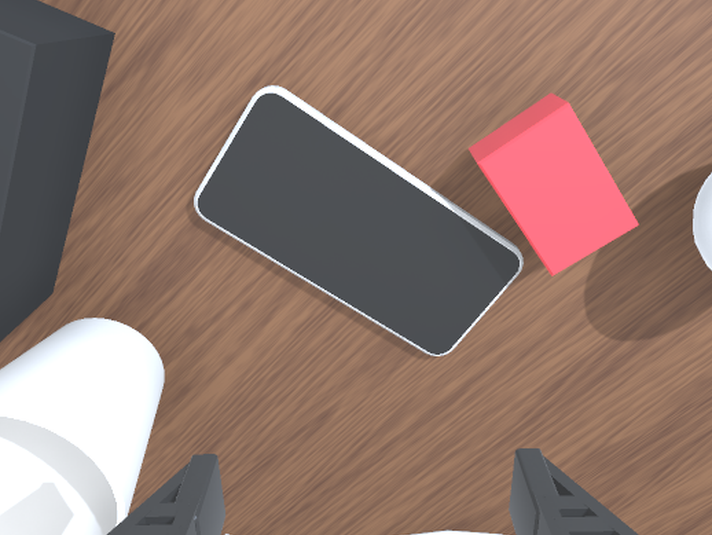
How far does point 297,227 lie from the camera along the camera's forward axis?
268 millimetres

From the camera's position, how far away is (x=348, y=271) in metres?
0.277

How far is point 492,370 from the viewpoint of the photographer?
0.307 m

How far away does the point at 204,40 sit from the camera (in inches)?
9.57

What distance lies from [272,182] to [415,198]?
0.208ft

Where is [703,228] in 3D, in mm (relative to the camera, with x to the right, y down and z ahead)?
(140, -16, 236)

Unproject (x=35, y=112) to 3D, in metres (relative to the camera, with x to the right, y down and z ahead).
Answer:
(-0.109, -0.053, 0.203)

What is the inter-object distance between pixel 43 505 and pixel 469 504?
0.221 m

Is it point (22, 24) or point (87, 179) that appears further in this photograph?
point (87, 179)

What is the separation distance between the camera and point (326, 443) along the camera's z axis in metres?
0.331

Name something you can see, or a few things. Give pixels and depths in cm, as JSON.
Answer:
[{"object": "phone", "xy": [355, 223], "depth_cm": 26.6}, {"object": "cup", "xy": [30, 472], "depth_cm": 28.5}, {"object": "block", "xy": [554, 183], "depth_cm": 23.7}]

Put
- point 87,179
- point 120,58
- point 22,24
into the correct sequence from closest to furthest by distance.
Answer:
point 22,24 < point 120,58 < point 87,179

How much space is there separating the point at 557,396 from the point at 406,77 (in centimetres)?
18.4

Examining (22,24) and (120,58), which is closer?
(22,24)

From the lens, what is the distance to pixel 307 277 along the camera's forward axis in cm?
27.9

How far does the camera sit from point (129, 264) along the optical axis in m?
0.288

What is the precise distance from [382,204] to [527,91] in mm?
78

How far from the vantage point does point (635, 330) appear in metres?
0.295
